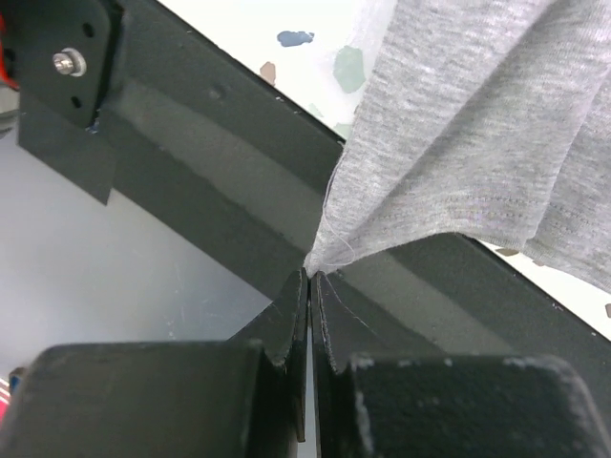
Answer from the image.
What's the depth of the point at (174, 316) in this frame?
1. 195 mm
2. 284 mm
2

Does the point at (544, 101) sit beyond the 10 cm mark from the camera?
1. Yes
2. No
1

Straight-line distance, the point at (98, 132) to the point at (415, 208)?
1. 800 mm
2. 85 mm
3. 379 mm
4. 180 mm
4

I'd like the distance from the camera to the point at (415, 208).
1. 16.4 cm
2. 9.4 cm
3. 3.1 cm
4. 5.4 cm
1

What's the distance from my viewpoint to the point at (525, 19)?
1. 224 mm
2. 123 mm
2

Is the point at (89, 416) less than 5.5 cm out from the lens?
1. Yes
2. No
1

